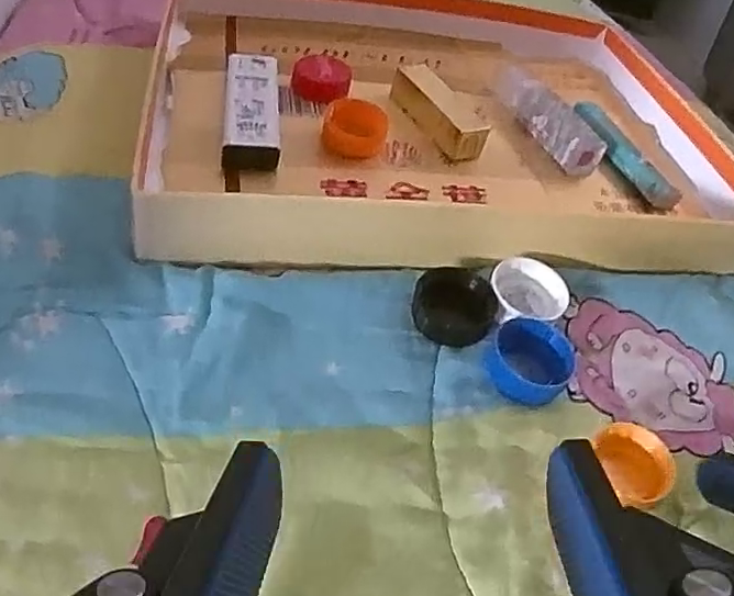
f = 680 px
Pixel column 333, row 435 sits 20.1cm from the camera.
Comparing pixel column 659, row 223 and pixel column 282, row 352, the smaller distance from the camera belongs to pixel column 282, row 352.
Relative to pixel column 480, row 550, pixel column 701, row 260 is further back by 10.7cm.
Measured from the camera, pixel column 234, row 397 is 20.2cm away.
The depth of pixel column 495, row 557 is 18.1cm.
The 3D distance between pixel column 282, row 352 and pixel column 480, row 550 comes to 8.9cm.
